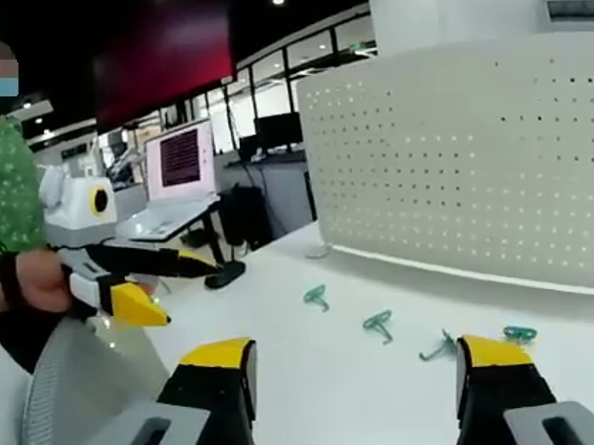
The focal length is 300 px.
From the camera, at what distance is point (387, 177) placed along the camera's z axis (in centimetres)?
49.0

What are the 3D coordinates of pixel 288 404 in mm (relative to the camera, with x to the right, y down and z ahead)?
(-19, 205, 295)

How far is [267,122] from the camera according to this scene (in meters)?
2.913

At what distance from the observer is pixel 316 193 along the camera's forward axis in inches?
25.17

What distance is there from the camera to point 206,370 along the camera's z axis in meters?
0.084

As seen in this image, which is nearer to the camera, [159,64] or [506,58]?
[506,58]

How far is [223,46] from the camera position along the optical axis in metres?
0.631

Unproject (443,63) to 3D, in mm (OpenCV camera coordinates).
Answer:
(198, -226, 342)

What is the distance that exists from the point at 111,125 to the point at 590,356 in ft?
4.062

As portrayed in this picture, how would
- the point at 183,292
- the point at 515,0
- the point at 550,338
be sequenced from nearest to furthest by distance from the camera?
the point at 550,338 → the point at 183,292 → the point at 515,0

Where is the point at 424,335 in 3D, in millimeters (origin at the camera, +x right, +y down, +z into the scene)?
(159, 150, 345)

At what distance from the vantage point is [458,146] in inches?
14.74

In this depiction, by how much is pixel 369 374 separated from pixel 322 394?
59mm

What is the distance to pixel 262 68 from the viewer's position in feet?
16.011

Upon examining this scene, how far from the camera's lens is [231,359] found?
3.60 inches

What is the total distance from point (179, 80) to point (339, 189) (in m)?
0.524

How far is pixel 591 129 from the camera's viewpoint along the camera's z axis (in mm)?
217

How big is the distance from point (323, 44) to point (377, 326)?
4364 millimetres

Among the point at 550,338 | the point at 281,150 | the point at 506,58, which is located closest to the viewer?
the point at 550,338

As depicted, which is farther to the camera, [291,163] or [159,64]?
[291,163]

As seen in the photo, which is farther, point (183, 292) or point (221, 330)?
point (183, 292)

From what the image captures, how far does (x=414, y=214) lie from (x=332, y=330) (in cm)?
23.5

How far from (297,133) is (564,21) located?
2834 mm
